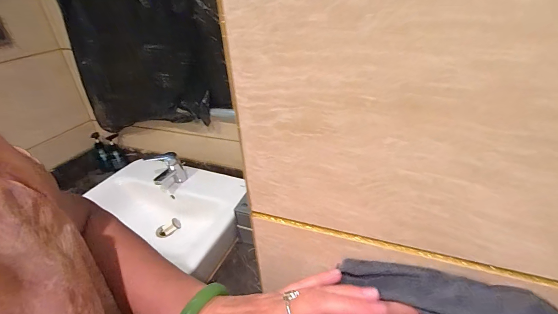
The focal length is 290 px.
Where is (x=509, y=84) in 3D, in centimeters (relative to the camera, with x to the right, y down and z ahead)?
(12.0, -3.8, 15.0)

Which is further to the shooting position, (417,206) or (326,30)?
(417,206)

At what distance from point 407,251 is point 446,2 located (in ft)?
0.599

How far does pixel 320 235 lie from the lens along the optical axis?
263 mm

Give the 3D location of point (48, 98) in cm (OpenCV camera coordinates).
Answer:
(-85.6, -21.7, 106.6)

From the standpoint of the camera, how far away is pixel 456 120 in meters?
0.169

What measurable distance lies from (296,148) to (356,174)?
0.161 ft

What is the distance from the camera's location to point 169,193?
962mm

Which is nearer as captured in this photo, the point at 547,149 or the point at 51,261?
the point at 547,149

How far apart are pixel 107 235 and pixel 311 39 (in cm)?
30.4

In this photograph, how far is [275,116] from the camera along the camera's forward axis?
212 mm

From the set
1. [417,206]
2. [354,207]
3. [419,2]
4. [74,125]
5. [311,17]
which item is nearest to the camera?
[419,2]

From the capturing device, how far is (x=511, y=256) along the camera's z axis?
203 mm

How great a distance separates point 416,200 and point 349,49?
117 mm

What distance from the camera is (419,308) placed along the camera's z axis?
0.220 meters

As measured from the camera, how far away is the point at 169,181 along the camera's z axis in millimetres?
977

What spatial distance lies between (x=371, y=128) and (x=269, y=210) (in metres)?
0.126

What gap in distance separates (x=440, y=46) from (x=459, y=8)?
0.019 meters

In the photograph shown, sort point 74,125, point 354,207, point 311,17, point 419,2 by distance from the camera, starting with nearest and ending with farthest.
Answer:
point 419,2 < point 311,17 < point 354,207 < point 74,125

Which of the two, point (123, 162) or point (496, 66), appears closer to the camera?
point (496, 66)

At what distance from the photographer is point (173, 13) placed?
0.793 meters

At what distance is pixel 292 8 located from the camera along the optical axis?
167 mm

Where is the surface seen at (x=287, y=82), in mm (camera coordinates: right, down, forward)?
(6, -51, 195)
